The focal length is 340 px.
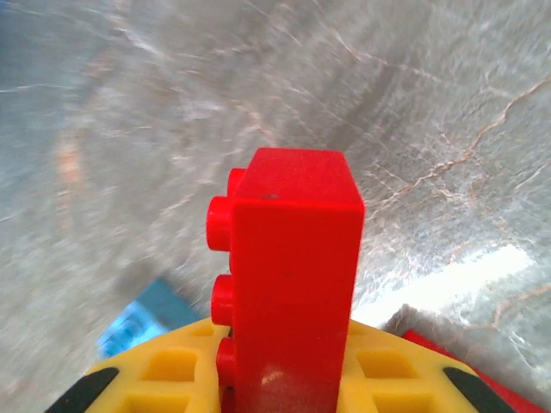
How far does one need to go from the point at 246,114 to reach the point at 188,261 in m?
0.066

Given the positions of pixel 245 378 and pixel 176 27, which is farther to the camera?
pixel 176 27

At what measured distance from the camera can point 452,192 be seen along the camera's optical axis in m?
0.110

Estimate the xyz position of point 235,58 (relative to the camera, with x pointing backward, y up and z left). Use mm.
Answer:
(-113, 49, 15)

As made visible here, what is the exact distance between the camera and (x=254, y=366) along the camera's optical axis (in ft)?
0.201

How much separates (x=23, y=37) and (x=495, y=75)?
167mm

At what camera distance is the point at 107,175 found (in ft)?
0.456

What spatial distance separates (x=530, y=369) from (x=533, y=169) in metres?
0.075

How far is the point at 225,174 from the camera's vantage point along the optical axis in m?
0.126

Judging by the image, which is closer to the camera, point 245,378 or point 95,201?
point 245,378

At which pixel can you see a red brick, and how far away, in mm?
(288, 301), 55 mm

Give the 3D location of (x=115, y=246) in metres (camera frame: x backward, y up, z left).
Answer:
(-0.149, -0.019, 0.073)

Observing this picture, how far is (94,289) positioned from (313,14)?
0.152 m

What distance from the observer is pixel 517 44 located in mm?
94

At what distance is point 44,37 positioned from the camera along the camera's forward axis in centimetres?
12.6

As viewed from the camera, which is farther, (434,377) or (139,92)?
(139,92)

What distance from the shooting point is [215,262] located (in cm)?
14.0

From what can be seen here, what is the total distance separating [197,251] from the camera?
140 millimetres
